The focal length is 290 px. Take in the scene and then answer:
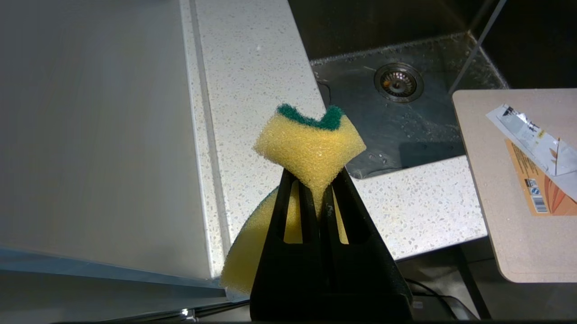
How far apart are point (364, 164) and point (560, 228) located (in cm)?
32.5

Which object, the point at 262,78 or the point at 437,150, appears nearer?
the point at 262,78

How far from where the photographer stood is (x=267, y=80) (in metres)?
0.412

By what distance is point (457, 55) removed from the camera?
72.4 cm

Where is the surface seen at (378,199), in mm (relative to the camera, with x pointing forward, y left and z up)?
(339, -100, -39)

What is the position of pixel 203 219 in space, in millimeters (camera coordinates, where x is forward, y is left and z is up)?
(290, 87, -54)

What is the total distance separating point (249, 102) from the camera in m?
0.396

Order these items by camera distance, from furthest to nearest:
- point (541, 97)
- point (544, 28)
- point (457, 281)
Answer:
1. point (457, 281)
2. point (544, 28)
3. point (541, 97)

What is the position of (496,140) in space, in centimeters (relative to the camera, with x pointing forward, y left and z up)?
(37.1, -26.1, 3.3)

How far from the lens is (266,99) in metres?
0.399

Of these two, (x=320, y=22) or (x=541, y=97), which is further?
(x=320, y=22)

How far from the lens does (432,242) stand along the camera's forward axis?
1.049 ft

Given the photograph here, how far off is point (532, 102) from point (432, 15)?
1.310 ft

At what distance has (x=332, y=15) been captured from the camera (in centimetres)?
62.7

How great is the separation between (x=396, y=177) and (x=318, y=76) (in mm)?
420

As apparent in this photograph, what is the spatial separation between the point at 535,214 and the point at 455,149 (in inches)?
11.97

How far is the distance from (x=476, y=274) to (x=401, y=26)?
85.2 centimetres

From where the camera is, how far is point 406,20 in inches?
26.90

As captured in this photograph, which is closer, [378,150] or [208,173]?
[208,173]

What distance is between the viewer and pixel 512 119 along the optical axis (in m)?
0.383

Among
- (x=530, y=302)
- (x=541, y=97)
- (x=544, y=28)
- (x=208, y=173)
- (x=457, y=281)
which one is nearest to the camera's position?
(x=208, y=173)

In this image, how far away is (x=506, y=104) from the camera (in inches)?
15.49
